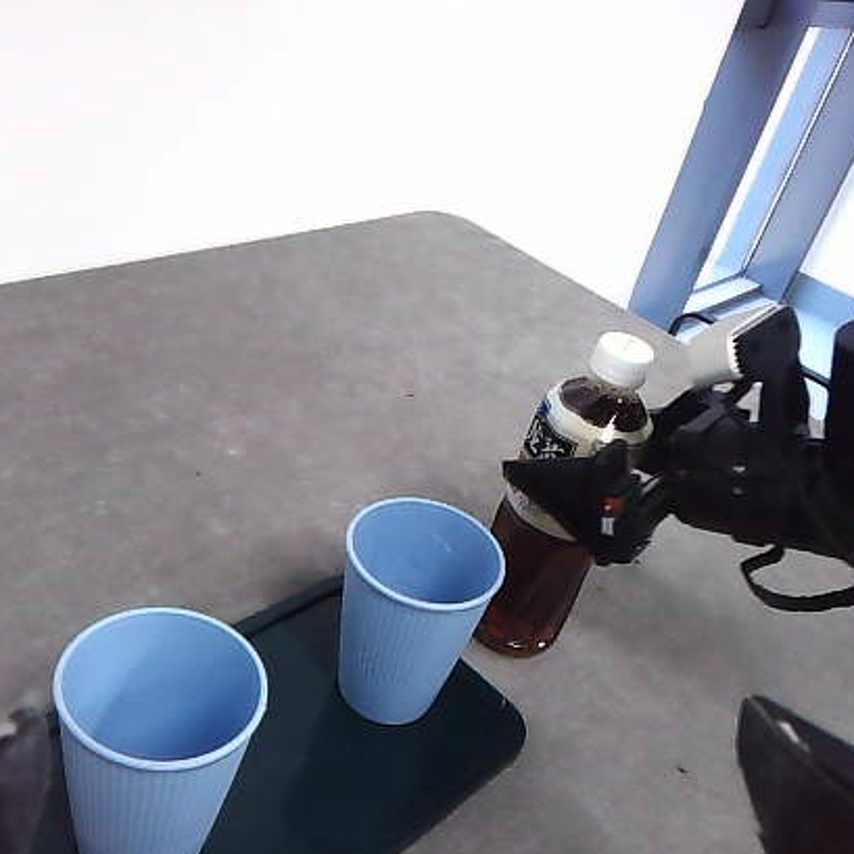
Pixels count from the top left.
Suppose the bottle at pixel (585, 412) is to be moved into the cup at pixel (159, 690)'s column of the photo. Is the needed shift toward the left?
yes
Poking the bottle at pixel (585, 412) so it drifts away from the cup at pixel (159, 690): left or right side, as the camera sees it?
left
